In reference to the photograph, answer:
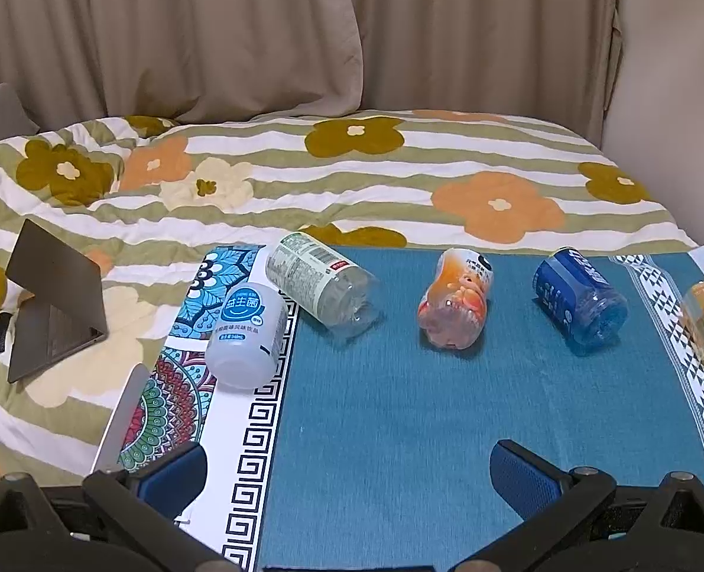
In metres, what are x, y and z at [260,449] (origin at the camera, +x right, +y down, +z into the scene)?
(-0.072, 0.126, 0.321)

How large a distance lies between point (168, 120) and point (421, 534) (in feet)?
5.34

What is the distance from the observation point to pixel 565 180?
3.287 feet

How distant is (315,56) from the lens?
1253mm

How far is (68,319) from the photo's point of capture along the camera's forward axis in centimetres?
68.7

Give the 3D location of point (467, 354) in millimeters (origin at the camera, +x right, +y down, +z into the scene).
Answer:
(105, 60, 387)

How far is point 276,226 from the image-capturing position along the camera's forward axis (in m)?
0.90

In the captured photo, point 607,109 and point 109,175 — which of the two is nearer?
point 109,175

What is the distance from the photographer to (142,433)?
1.052ft

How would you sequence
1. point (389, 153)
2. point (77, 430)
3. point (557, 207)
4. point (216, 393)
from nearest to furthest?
point (216, 393) → point (77, 430) → point (557, 207) → point (389, 153)

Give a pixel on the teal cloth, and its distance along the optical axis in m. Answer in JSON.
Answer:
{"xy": [416, 409], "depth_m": 0.345}

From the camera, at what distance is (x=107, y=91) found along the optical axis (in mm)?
1301

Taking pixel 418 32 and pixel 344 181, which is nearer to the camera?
pixel 344 181

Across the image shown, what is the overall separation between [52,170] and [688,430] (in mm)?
1406

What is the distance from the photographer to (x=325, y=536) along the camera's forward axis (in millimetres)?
268

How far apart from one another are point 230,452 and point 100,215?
2.932 feet

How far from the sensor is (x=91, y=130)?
4.053 ft

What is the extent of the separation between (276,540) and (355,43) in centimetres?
127.5
